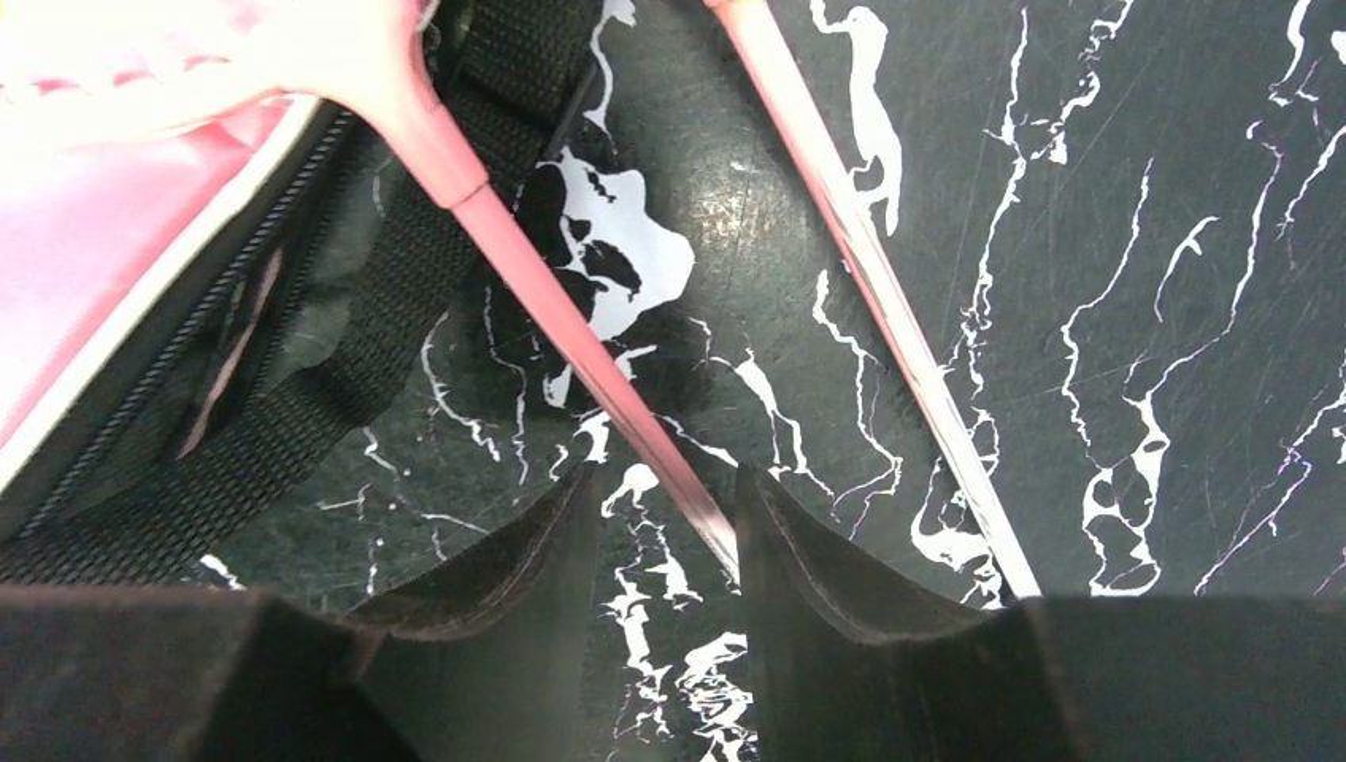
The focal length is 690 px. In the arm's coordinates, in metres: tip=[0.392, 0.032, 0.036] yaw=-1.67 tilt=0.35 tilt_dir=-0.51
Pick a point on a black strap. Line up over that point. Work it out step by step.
Black strap: pixel (132, 540)
Going straight down, the gripper lands at: (665, 473)
Gap right in the image ≈ -0.089 m
Gap up in the image ≈ 0.017 m (measured parallel to the ground, though from here the point appears below the landing spot)
Image right, in the arm's axes = (cos(yaw), sin(yaw)) = (cos(-1.67), sin(-1.67)) = (-0.099, -0.995)
Image up, in the arm's axes = (-sin(yaw), cos(yaw)) = (0.995, -0.099)
Move = gap right · image right + gap up · image up = -0.089 · (-0.099, -0.995) + 0.017 · (0.995, -0.099) = (0.026, 0.087) m
Target = tip + move = (0.392, 0.032) + (0.026, 0.087) = (0.418, 0.119) m
Length of the move = √(0.026² + 0.087²) = 0.091 m
Lined up before moving (within 0.02 m)? 0.091 ≥ 0.02, so no
